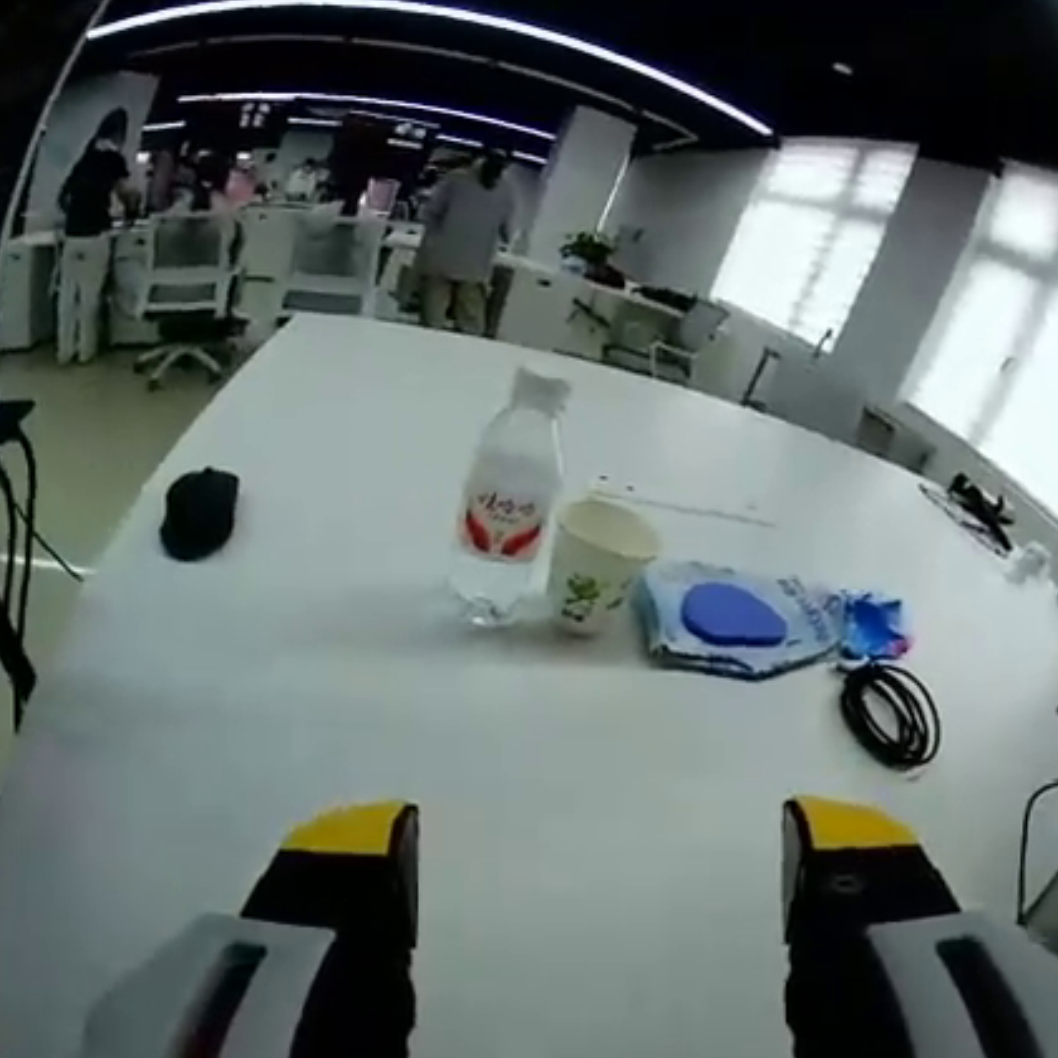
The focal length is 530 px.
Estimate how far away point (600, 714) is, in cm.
33.3
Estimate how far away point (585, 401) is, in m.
0.834
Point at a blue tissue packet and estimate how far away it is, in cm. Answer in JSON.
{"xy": [716, 618], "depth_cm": 44.2}
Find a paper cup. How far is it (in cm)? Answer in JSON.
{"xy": [603, 552], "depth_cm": 33.6}
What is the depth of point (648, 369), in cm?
325.0
